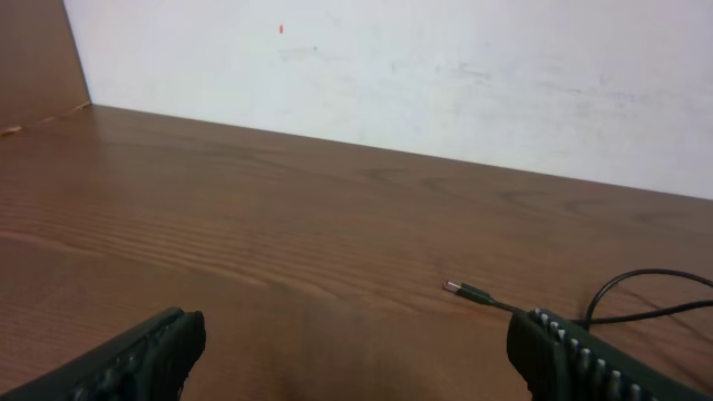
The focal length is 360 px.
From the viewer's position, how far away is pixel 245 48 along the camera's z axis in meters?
0.564

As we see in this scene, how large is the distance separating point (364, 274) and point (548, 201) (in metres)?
0.328

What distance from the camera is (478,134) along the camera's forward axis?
58.8 centimetres

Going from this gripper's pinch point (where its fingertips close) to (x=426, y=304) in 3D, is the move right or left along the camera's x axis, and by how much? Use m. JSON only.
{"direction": "right", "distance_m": 0.062}

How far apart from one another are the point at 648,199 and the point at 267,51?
0.644m

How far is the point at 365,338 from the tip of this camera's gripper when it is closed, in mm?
211

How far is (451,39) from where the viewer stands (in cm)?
52.3

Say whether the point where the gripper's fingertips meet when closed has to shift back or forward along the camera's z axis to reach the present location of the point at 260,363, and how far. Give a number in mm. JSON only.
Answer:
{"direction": "forward", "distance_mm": 168}

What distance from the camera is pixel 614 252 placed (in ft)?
1.423

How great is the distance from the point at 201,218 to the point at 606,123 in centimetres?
59.6

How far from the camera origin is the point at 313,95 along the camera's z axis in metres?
0.589

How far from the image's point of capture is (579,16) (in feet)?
1.608

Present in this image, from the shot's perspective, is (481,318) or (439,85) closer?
(481,318)

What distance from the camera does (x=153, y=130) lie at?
22.82 inches

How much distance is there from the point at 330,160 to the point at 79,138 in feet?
1.216

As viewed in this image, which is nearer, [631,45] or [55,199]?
[55,199]

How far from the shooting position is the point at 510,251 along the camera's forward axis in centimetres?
41.2

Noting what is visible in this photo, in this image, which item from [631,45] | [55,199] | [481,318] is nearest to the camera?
[481,318]

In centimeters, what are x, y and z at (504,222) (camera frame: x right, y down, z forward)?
(18.6, 2.7, 46.5)

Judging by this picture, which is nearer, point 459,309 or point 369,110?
point 459,309

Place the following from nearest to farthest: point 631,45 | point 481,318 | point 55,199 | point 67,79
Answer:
point 481,318 → point 55,199 → point 631,45 → point 67,79

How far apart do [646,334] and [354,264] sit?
277mm

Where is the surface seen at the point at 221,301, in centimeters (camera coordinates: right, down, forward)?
(-11.7, 8.5, 30.6)

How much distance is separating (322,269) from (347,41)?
14.10 inches

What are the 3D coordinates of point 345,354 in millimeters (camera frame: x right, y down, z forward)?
(-10, 118, 277)

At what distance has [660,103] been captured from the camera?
1.746 ft

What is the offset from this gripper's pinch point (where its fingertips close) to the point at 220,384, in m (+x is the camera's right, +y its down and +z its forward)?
(-0.095, 0.092, 0.151)
